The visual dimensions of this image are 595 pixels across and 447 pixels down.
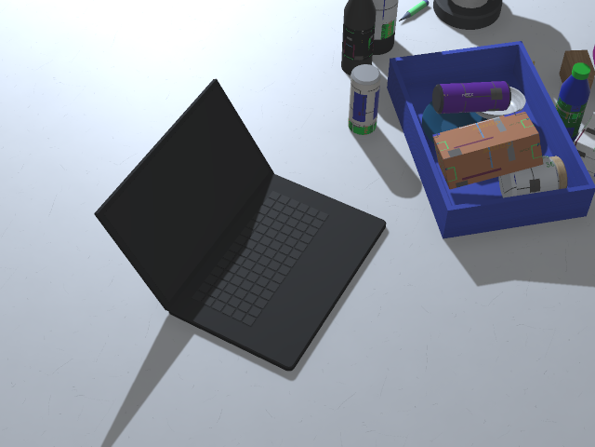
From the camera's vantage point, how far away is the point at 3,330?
166.4 cm

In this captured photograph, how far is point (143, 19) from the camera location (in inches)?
84.58

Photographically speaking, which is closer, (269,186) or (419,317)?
(419,317)

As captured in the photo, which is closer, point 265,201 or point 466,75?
point 265,201

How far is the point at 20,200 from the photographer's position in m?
1.836

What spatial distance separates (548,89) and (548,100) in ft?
0.440

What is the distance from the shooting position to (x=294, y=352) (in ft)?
5.339

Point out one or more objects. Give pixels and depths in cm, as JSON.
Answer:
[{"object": "can", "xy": [471, 97], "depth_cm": 186.5}]

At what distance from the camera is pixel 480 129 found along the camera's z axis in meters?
1.788

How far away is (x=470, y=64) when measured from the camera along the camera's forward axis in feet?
6.589

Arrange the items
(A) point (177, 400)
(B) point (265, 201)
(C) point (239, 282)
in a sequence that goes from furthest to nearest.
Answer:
(B) point (265, 201), (C) point (239, 282), (A) point (177, 400)

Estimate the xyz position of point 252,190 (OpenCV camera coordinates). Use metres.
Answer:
(-0.078, -0.057, 1.822)

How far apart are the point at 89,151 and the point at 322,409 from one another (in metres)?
0.674

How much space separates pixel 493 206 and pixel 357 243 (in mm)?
234

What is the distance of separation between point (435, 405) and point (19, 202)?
31.61 inches

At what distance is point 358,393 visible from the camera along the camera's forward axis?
1.596 meters

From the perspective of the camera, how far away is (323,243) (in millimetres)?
1764

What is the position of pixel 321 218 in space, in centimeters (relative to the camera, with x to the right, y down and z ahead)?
(4.1, -0.9, 179.8)
